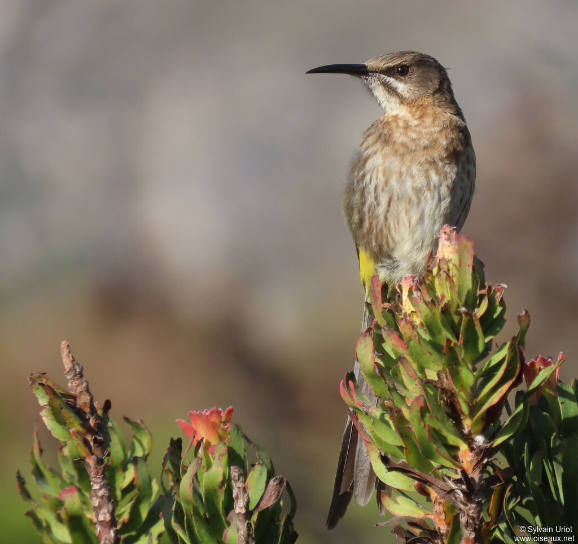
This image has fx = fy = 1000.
How wide do my fingers need to spread to hold the bird? (in centimetres) Reply in plain English.
=> My estimate is 5.9 cm.
How far does the camera sit from the bird? (in centimetres) Reply in plain English.
=> Roughly 46.8 cm.
